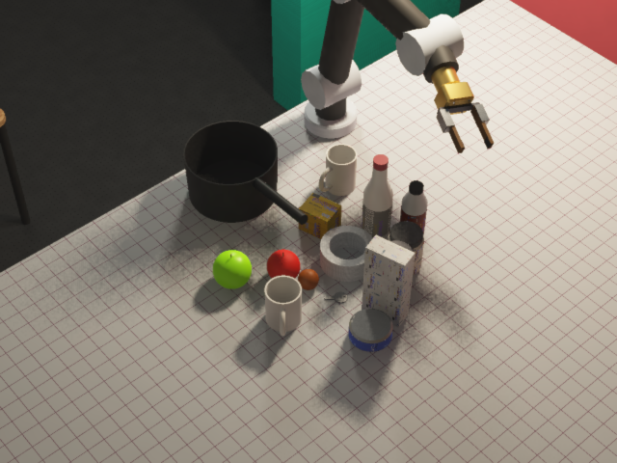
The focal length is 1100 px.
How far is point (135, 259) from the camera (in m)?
2.278
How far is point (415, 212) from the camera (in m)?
2.236
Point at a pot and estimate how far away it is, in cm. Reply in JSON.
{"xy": [234, 164], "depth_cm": 246.6}
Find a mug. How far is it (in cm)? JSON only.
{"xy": [283, 304], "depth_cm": 209.0}
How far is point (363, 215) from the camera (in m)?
2.249
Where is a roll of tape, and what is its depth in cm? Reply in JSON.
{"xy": [339, 241], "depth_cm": 228.6}
